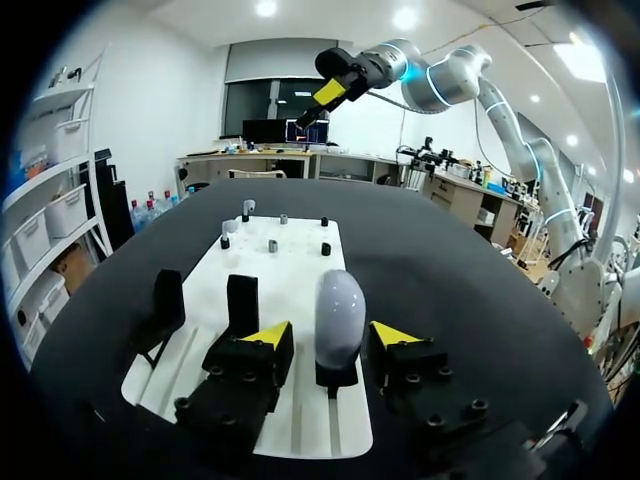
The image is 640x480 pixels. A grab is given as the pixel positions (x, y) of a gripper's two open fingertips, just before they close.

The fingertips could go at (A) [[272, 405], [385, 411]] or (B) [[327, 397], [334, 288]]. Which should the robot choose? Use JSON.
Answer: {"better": "B", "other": "misses"}

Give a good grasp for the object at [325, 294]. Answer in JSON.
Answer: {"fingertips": [[292, 338], [377, 339]]}

